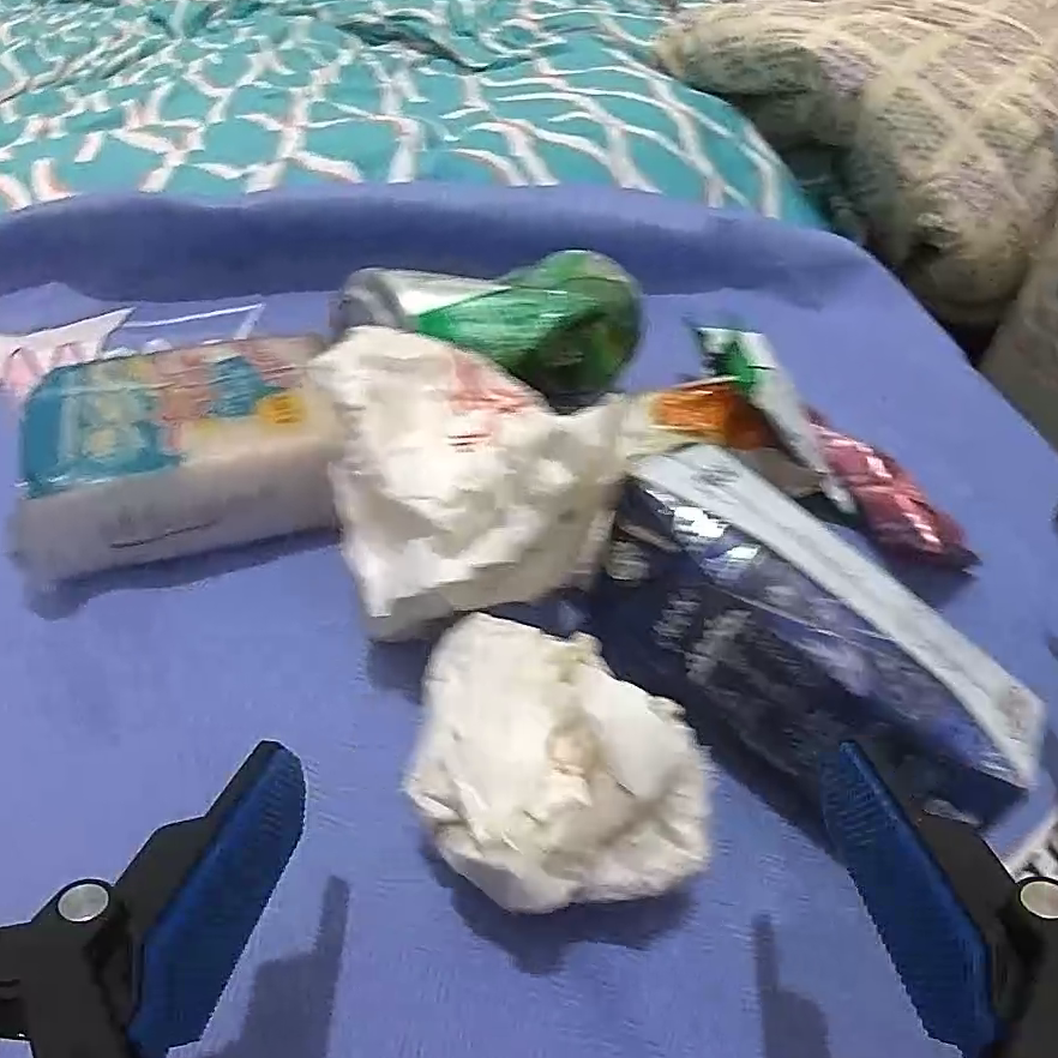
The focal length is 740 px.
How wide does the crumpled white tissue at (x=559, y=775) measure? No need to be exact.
6 cm
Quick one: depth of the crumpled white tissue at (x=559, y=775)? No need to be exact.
13 cm
